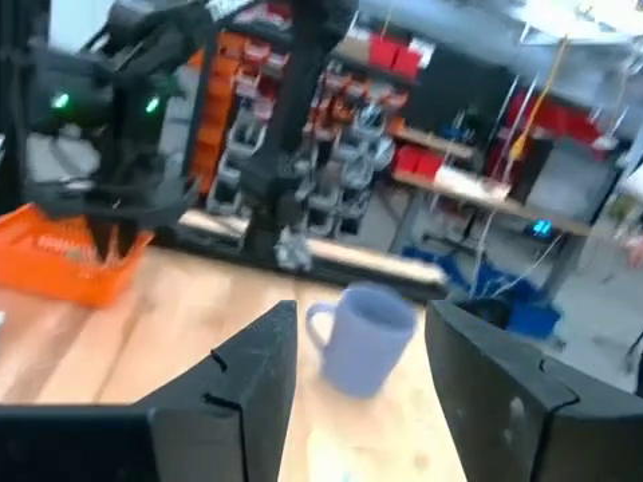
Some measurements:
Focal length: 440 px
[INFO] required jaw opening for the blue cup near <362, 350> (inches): 4
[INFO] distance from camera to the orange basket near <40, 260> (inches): 17
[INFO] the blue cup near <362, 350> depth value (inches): 18
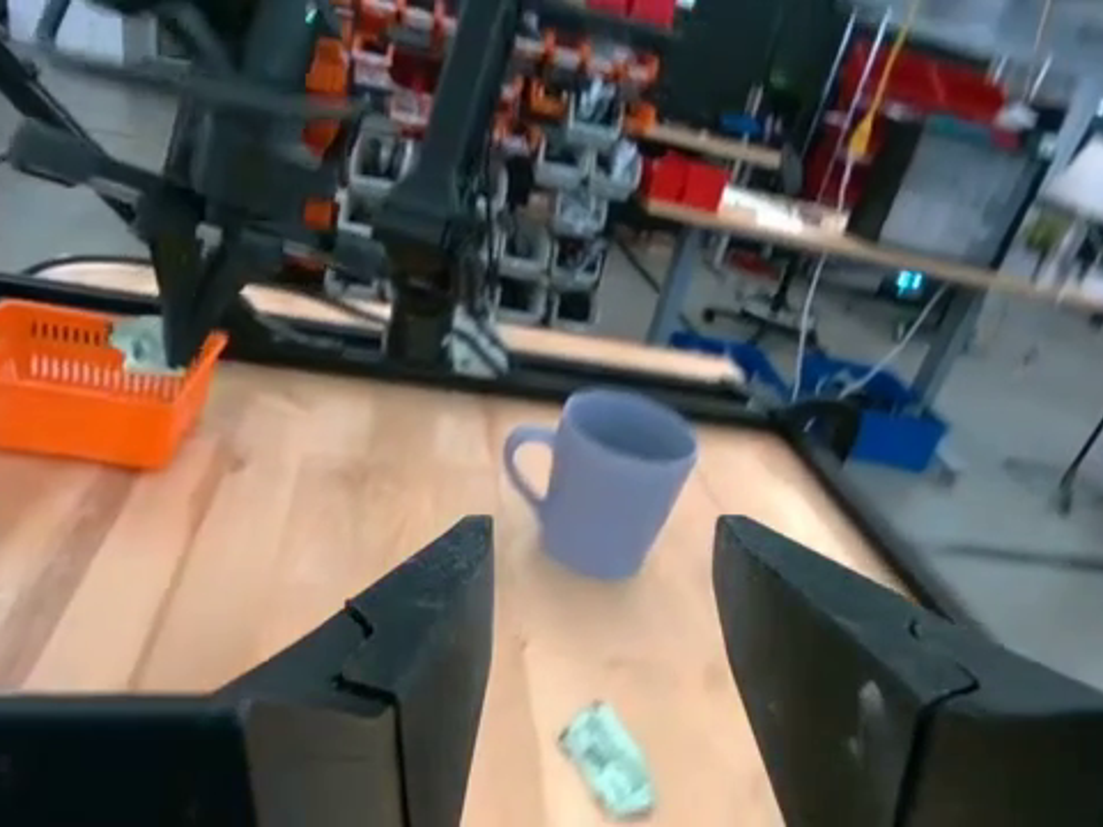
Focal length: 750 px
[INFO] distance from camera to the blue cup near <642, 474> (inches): 17
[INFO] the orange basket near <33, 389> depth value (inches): 17
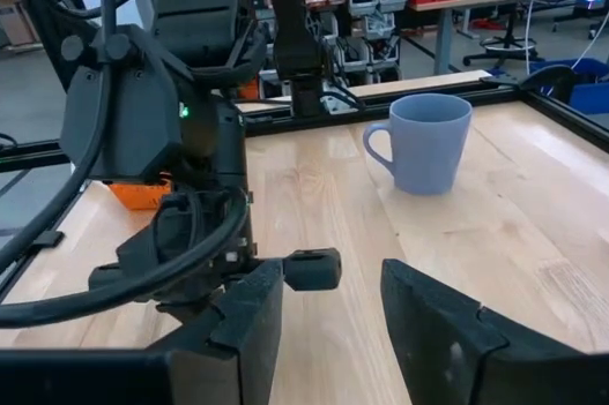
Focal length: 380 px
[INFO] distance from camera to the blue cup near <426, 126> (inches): 15
